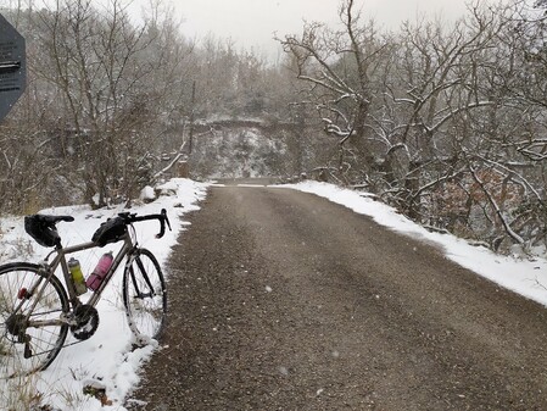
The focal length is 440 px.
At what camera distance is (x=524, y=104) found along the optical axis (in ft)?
23.3

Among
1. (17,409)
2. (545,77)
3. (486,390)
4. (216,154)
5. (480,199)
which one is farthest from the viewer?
(216,154)

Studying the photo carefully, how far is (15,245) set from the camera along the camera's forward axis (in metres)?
5.47

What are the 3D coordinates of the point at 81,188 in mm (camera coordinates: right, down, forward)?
(-4136, -367, 9419)

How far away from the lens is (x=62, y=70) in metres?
8.68

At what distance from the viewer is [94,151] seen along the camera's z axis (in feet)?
29.5

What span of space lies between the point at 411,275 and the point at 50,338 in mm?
4730

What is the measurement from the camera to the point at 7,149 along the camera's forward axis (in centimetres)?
1167

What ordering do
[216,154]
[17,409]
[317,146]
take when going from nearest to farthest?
[17,409] → [317,146] → [216,154]

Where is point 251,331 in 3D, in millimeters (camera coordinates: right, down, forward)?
(-204, 1168, 4110)

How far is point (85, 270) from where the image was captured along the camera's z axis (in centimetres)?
489

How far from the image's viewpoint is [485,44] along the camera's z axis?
15975 mm

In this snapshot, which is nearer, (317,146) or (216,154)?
(317,146)

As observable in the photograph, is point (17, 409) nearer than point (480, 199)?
Yes

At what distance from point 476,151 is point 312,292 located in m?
8.26

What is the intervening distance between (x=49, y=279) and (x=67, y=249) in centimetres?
22

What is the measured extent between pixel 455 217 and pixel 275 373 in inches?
576

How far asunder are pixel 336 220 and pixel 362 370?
258 inches

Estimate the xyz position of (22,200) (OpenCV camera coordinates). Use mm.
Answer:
(-5224, -102, 9103)

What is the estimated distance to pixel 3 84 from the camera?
2.64 m

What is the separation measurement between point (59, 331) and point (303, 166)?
3143cm

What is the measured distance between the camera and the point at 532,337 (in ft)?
14.4

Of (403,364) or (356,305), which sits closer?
(403,364)
